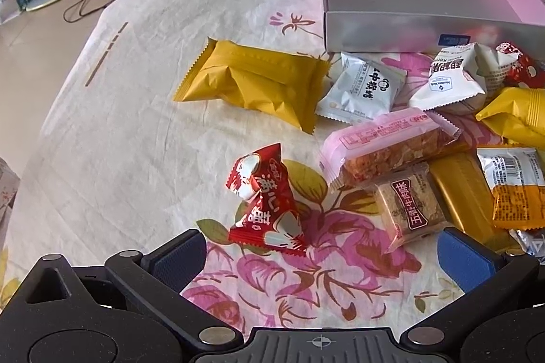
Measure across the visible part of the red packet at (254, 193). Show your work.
Actual span: about 6.4 cm
Edges: (245, 154), (268, 251)
Span in the image = sqrt((268 - 245)^2 + (251 - 154)^2) = 100 px
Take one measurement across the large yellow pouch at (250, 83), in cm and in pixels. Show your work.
Actual span: about 4.9 cm
Edges: (245, 108), (259, 48)
Span in the image = sqrt((259 - 245)^2 + (108 - 48)^2) = 62 px
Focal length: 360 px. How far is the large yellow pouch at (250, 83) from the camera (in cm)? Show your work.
Distance = focal length * actual span / span in the image = 360 * 4.9 / 62 = 28.5 cm
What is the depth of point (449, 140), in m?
0.24
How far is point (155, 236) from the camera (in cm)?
22.7
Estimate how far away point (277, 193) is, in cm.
21.3
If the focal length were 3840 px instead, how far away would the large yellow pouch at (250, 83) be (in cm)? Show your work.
Distance = focal length * actual span / span in the image = 3840 * 4.9 / 62 = 303.5 cm
